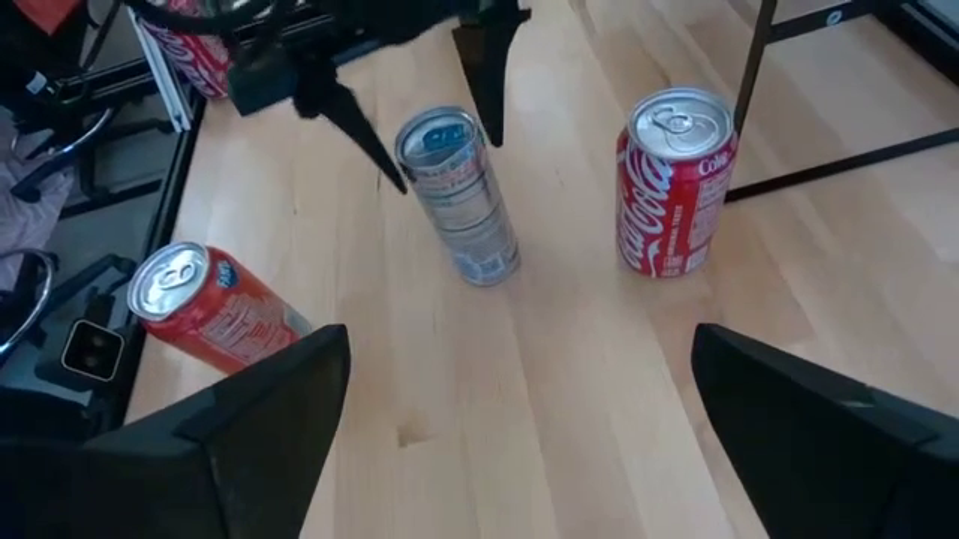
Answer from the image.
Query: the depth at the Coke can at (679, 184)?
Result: Looks like 26 cm.
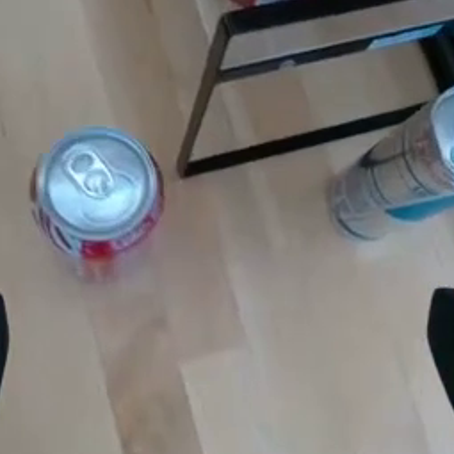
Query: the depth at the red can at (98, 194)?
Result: Looks like 26 cm.
